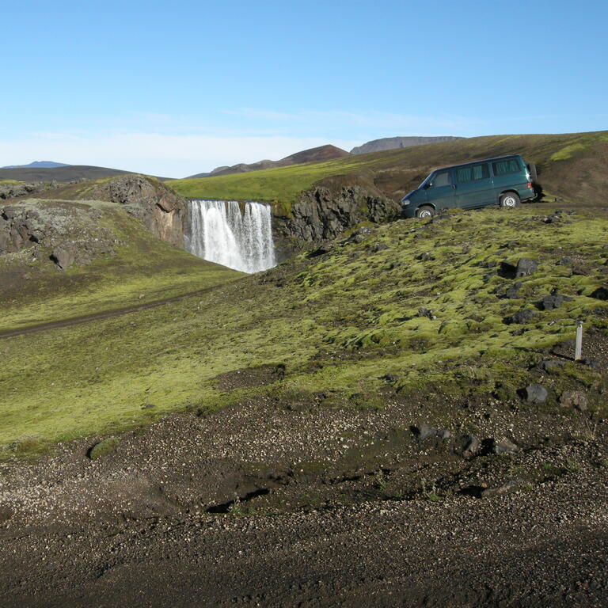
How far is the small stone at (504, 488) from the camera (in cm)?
440.0
